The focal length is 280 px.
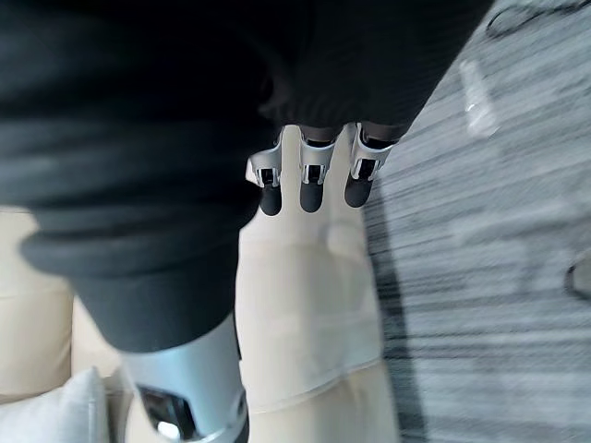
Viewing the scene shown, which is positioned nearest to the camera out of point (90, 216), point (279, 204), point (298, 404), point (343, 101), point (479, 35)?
point (90, 216)

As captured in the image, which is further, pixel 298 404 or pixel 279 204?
pixel 298 404

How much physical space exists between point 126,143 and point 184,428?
0.062 m

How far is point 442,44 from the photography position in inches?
2.37

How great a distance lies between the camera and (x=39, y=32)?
0.108 feet

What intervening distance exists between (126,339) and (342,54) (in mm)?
75

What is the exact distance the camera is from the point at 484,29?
53.9 centimetres

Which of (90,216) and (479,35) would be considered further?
(479,35)

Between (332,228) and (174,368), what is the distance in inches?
16.47

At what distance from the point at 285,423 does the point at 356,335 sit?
0.183 m

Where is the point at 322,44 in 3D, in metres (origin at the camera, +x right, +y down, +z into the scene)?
(0.007, -0.036, 0.054)

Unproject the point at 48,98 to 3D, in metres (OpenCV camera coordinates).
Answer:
(-0.033, -0.018, 0.038)

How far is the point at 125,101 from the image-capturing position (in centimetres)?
4.1

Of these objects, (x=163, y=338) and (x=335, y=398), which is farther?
(x=335, y=398)

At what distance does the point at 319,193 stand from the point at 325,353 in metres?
0.257

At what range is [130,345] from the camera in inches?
2.40

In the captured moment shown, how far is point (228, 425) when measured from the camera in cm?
7.0

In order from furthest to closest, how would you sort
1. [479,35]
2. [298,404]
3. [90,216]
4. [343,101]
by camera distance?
[479,35] > [298,404] > [343,101] > [90,216]

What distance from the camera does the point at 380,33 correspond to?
0.054 m

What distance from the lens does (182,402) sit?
2.50 inches

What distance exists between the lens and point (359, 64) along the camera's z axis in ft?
0.199

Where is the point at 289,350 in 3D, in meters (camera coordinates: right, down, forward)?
(0.001, 0.137, 0.326)
